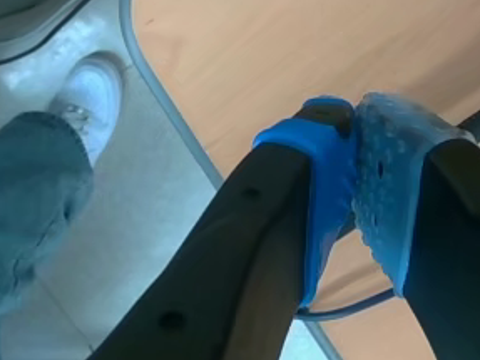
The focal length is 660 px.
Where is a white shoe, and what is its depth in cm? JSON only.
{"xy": [86, 102], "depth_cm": 107.8}
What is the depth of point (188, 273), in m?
0.076
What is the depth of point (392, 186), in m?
0.115
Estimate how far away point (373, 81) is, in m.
0.360
